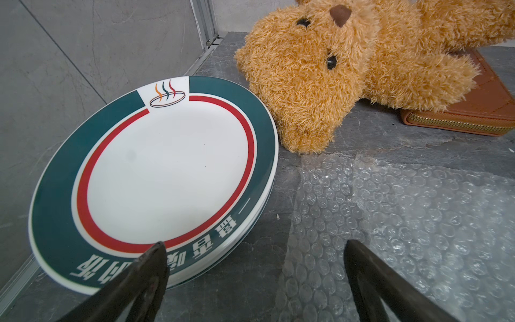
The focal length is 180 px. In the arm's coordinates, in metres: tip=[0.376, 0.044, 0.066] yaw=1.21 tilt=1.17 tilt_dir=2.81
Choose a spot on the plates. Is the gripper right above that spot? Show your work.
Plates: at (166, 167)
Going straight down, the gripper lands at: (260, 275)
Offset right in the image: about -0.088 m
Offset up in the image: about 0.083 m
Image right, in the arm's axes = (cos(yaw), sin(yaw)) = (cos(1.21), sin(1.21)) = (0.353, 0.936)
Image up, in the arm's axes = (-sin(yaw), cos(yaw)) = (-0.936, 0.353)
Move = offset right * image right + offset up * image up = -0.088 * (0.353, 0.936) + 0.083 * (-0.936, 0.353) = (-0.109, -0.053) m
Target = tip + move = (0.376, 0.044) + (-0.109, -0.053) = (0.267, -0.009) m
Distance to move = sqrt((-0.109)^2 + (-0.053)^2) = 0.121 m
Lined up (within 0.02 m)? 0.121 >= 0.02, so no
